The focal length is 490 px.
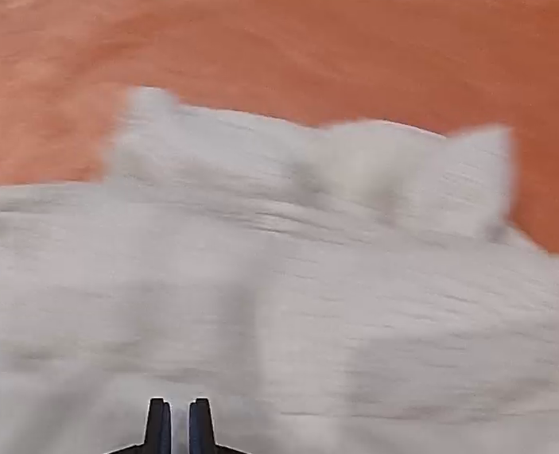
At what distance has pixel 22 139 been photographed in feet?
1.11

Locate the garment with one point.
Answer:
(338, 295)

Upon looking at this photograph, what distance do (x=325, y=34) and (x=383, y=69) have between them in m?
0.07

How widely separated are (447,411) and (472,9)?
16.73 inches

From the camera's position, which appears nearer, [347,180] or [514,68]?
[347,180]

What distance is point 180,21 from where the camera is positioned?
445 millimetres

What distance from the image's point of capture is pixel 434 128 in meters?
0.31

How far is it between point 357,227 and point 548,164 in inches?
7.13

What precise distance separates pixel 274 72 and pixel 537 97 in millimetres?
207

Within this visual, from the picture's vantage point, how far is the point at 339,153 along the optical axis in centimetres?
23.4

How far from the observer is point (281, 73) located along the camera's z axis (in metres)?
0.36

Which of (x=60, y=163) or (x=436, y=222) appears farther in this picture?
(x=60, y=163)

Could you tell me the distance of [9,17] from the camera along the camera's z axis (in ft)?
1.77

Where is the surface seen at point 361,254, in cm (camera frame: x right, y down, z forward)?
(3.1, 1.0, 18.6)

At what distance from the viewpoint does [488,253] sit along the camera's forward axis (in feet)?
0.59

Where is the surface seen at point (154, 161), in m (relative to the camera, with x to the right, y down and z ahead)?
(-0.058, -0.032, 0.226)

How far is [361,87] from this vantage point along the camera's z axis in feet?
1.14

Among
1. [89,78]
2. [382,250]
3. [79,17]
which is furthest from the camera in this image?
[79,17]
